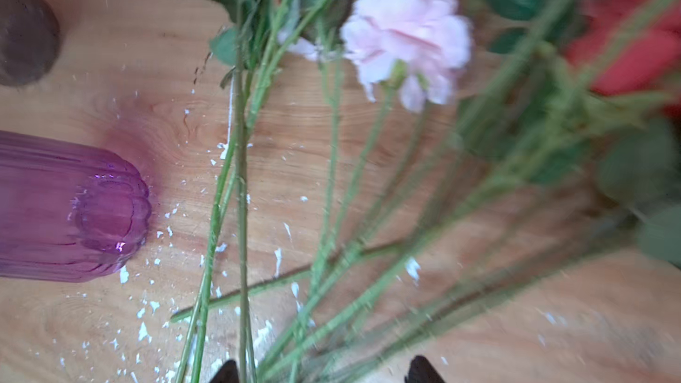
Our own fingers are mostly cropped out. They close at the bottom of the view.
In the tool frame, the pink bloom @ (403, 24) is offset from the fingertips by 1.8 inches to the right, 3.5 inches up and 5.3 inches forward.
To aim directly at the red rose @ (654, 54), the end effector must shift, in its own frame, up.
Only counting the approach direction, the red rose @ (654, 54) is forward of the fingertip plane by 4.4 inches.
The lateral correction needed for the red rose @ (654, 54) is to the right.
